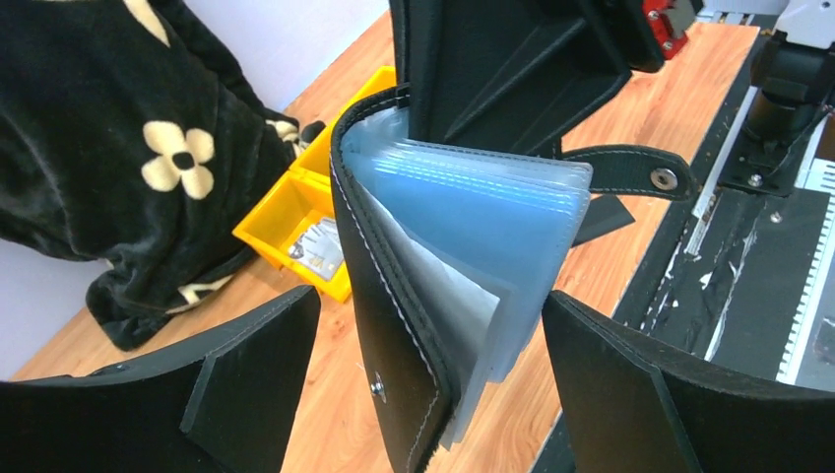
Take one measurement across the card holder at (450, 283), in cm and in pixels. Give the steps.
Actual size ≈ 7.7 cm
Edge pixels: (336, 125), (539, 315)
Apparent size = sqrt((539 - 336)^2 + (315 - 125)^2) = 278 px
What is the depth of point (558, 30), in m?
0.113
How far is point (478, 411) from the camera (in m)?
0.435
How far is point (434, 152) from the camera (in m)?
0.116
